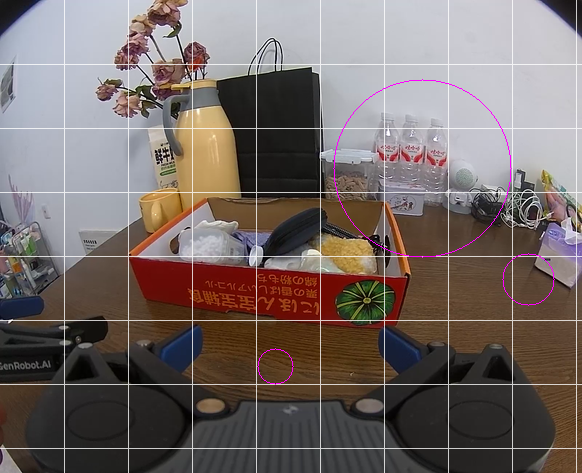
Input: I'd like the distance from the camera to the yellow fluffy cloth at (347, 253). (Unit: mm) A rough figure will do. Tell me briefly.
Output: Somewhere near 307 mm.
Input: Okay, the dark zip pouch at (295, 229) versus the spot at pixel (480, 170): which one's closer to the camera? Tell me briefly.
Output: Going with the dark zip pouch at (295, 229).
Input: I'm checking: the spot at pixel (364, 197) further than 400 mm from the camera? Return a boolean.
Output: True
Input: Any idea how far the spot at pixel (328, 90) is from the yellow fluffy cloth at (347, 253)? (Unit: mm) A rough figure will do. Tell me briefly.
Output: 507 mm
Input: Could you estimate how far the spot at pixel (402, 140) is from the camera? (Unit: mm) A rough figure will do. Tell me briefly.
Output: Around 573 mm.
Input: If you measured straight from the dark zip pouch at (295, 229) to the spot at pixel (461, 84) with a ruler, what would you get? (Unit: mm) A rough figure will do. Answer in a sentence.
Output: My estimate is 625 mm.
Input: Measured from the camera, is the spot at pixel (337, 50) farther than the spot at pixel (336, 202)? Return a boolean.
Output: True
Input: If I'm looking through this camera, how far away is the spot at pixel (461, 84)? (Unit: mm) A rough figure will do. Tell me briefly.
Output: Estimated at 472 mm.
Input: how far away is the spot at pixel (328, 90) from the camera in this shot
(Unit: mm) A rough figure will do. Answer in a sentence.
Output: It's roughly 580 mm from the lens.
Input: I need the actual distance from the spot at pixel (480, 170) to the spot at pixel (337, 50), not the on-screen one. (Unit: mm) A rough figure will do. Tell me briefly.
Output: About 489 mm, straight-line.
